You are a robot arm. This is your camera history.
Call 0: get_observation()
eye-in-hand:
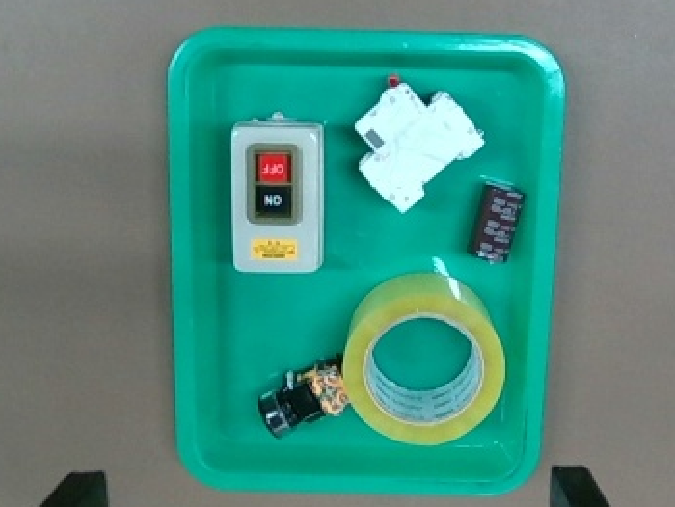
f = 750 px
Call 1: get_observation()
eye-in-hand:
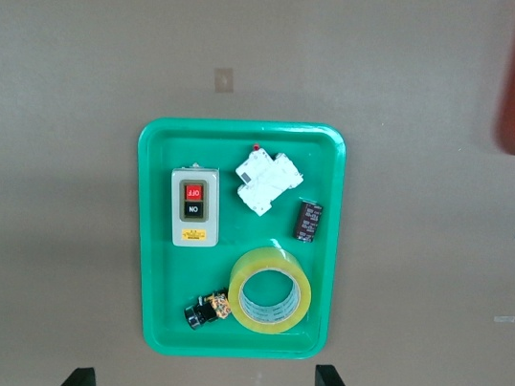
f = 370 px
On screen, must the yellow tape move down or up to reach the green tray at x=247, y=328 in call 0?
Up.
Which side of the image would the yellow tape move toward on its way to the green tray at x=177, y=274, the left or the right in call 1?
Left.
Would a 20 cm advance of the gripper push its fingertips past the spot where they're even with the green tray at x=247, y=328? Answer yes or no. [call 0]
No.
